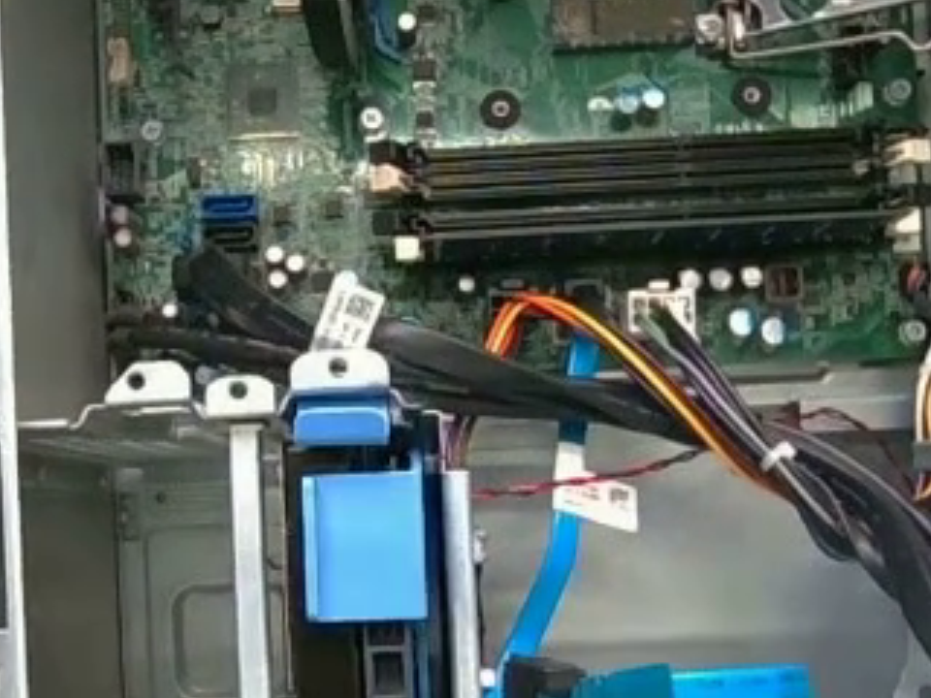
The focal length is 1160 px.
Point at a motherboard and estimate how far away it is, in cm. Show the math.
Location: (420, 47)
Edge pixels: (103, 74), (914, 74)
Span in pixels = 914 − 103 = 811 px
Physical span ≈ 24.4 cm
Depth = focal length × physical span / span in pixels = 1160 × 24.4 / 811 = 34.9 cm
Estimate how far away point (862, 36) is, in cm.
33.0
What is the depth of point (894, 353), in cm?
34.4
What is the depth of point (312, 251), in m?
0.348
